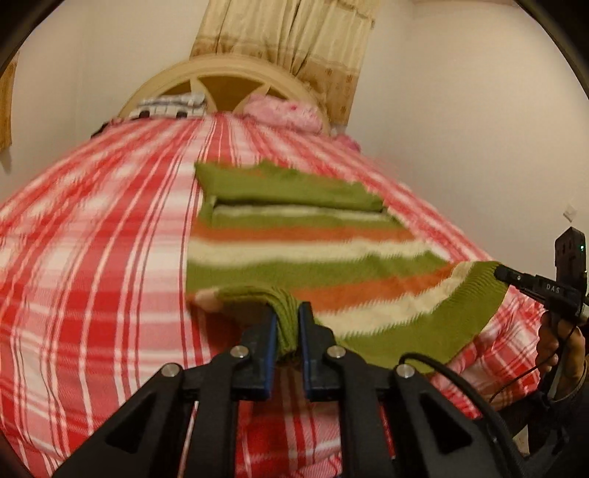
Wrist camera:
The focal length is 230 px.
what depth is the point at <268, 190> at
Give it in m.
0.375 meters
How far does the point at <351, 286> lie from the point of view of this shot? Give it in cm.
24.6 centimeters
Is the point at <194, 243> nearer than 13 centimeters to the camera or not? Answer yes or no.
no
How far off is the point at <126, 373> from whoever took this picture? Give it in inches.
4.9 inches
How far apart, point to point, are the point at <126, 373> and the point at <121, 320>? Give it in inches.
2.1 inches
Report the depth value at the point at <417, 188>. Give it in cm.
162.3 centimeters
